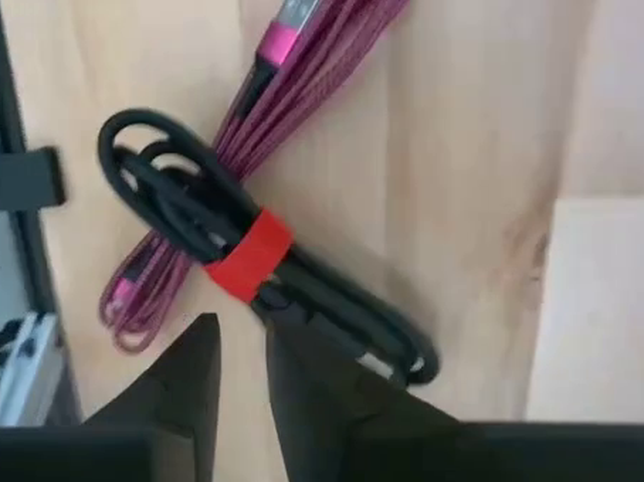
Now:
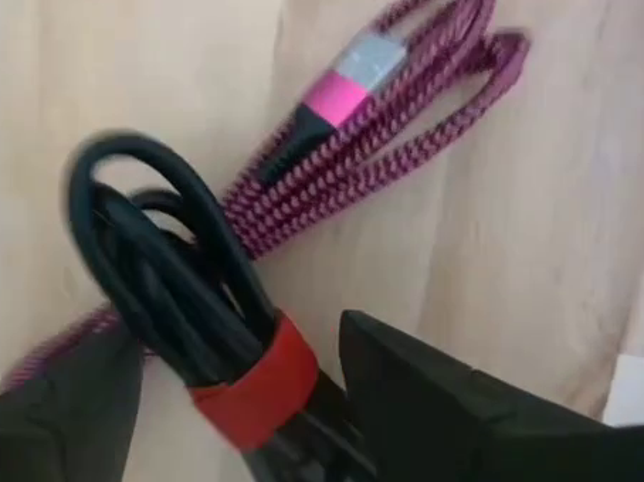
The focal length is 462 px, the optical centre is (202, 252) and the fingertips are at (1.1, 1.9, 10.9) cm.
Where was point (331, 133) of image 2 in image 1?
[275, 72]
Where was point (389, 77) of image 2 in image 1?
[310, 17]
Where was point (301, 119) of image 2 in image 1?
[258, 63]
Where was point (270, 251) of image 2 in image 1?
[256, 162]
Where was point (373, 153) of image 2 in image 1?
[312, 78]
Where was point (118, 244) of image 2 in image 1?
[143, 187]
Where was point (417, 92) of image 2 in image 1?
[331, 24]
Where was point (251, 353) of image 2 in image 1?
[234, 241]
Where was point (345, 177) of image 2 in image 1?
[295, 101]
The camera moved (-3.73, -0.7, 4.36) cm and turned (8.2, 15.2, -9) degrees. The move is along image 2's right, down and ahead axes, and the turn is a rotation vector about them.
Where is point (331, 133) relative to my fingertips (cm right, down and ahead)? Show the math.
Match in image 1: (275, 72)
Lens distortion: small
With the camera's turn undone = (275, 72) rotated by (-8.2, -15.2, 9) degrees = (172, 150)
Disparity in x = 172 − 331 = -159 px
Pixels from centre = 172 − 202 = -30 px
Depth = (focal length × move right − pixels from centre × move ahead) / disparity = (462 × (-3.73) − (-30) × 4.36) / (-159) = (-1723.26 − (-130.8)) / (-159) = -1592.46 / (-159) = 10.0 cm
Right of the camera = (x − centre x) × depth / focal length = (331 − 202) × 10.0 / 462 = 2.8 cm
Down from the camera = (y − centre y) × depth / focal length = (133 − 252) × 10.0 / 462 = -2.6 cm
From the fingertips = (right, down, depth) − fingertips = (2.8, -2.6, 10.0) − (1.1, 1.9, 10.9) = (1.7, -4.5, -0.9) cm
Between the fingers? no
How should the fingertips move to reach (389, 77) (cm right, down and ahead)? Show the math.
Match in image 1: (310, 17)
Lens distortion: small
With the camera's turn undone = (310, 17) rotated by (-8.2, -15.2, 9) degrees = (211, 110)
Disparity in x = 211 − 389 = -178 px
Pixels from centre = 211 − 202 = 9 px
Depth = (focal length × move right − pixels from centre × move ahead) / disparity = (462 × (-3.73) − 9 × 4.36) / (-178) = (-1723.26 − 39.24) / (-178) = -1762.5 / (-178) = 9.9 cm
Right of the camera = (x − centre x) × depth / focal length = (389 − 202) × 9.9 / 462 = 4.0 cm
Down from the camera = (y − centre y) × depth / focal length = (77 − 252) × 9.9 / 462 = -3.8 cm
From the fingertips = (right, down, depth) − fingertips = (4.0, -3.8, 9.9) − (1.1, 1.9, 10.9) = (2.9, -5.7, -1.0) cm
Between the fingers? no
